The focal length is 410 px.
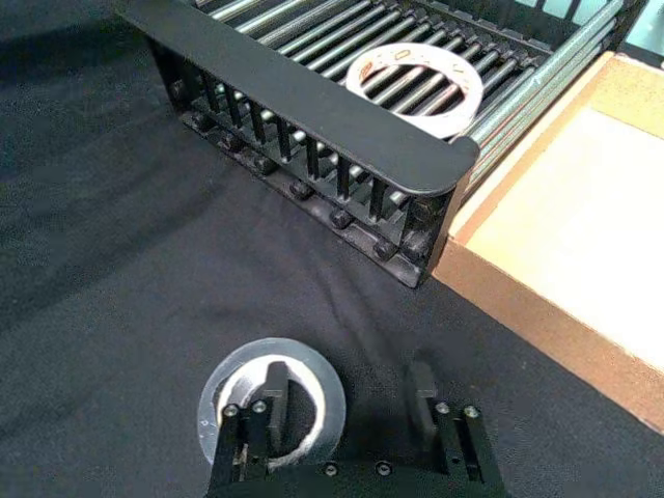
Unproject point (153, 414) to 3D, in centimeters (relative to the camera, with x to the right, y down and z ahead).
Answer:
(-8.2, 7.2, 18.3)

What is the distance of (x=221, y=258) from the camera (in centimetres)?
22.8

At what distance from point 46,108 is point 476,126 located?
316mm

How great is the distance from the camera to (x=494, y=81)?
30.1cm

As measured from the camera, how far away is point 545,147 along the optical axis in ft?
0.85

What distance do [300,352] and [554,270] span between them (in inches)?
5.64

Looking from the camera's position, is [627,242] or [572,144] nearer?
[627,242]

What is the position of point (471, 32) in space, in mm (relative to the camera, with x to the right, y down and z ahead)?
(113, -183, 333)

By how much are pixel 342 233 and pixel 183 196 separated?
105 mm

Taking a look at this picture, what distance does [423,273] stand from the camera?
0.21 metres

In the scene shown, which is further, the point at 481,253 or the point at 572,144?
the point at 572,144

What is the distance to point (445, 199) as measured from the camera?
159mm

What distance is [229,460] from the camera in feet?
0.46

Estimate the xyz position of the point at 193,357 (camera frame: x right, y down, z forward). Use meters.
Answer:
(-0.068, 0.050, 0.197)

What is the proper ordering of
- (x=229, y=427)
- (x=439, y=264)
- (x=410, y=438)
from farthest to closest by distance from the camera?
1. (x=439, y=264)
2. (x=410, y=438)
3. (x=229, y=427)

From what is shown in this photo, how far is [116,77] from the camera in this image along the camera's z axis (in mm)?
327

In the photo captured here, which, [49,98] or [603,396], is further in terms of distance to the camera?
[49,98]

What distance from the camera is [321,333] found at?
20.3 centimetres

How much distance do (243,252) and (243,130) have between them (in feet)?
0.27

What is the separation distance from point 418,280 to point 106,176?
8.31 inches

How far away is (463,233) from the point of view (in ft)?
0.67

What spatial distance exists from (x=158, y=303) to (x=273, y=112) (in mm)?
118

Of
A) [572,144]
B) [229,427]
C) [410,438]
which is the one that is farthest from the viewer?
[572,144]
